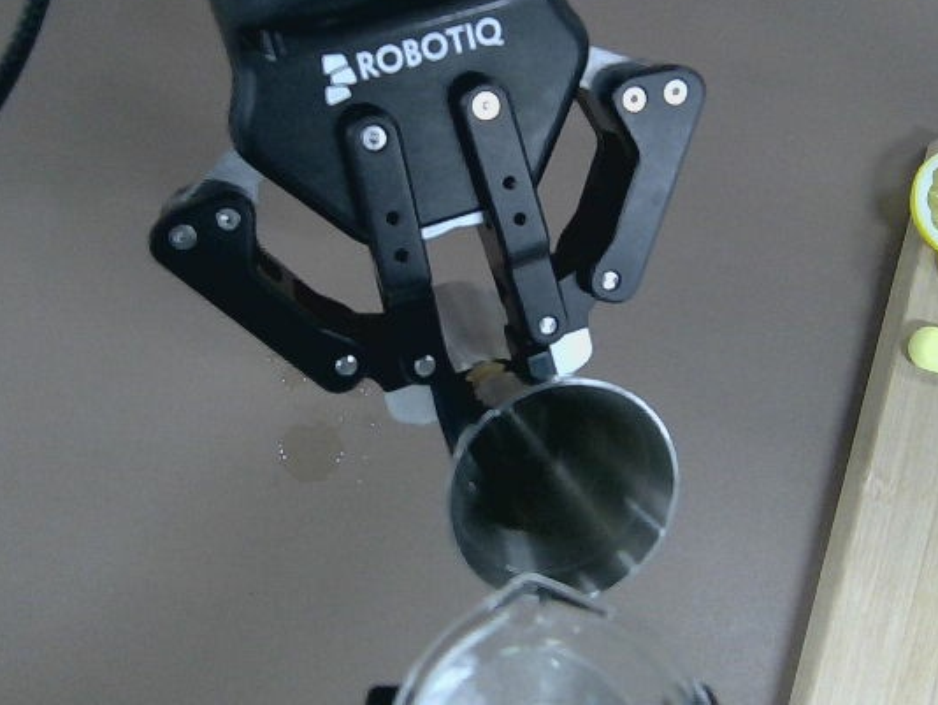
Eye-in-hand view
the jigger aperture needed:
46 mm
